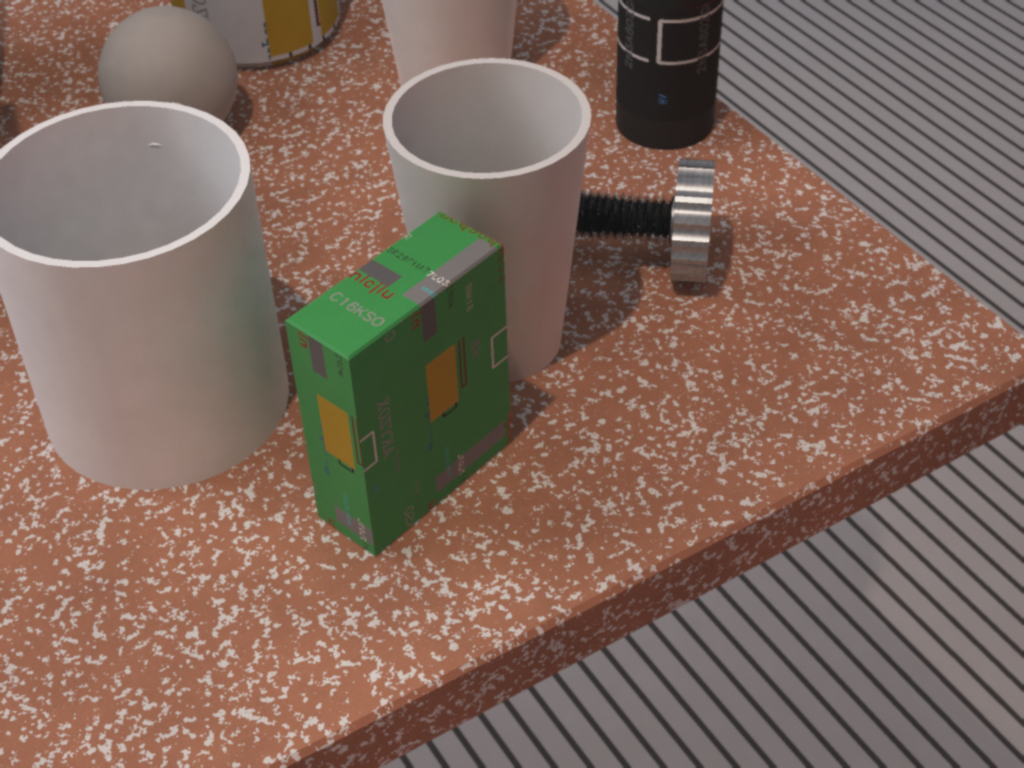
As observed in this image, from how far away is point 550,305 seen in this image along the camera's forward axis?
0.571 meters

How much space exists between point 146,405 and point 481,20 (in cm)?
25.2

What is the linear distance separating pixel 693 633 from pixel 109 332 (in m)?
1.113

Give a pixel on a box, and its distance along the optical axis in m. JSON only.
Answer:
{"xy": [404, 379], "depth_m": 0.496}

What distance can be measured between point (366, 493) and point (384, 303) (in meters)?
0.065

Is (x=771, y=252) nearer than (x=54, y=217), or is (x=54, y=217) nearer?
(x=54, y=217)

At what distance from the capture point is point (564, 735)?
146.3 cm

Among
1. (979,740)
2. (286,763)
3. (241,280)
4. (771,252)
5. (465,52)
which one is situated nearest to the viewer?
(286,763)

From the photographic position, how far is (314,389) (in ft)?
1.619

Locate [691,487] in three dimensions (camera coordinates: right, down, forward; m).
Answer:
(0.063, 0.036, 0.551)

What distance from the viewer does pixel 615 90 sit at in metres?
0.727

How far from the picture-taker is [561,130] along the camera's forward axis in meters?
0.560

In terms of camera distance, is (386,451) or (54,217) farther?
(54,217)

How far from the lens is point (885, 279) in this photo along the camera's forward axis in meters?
0.627

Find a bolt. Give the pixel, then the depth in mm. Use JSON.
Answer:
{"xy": [660, 218], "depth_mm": 615}

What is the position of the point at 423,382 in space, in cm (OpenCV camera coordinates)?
(-2.8, 0.0, 50.5)

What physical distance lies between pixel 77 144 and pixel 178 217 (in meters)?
0.047

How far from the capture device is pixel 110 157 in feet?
1.838

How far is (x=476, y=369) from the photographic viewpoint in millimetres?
527
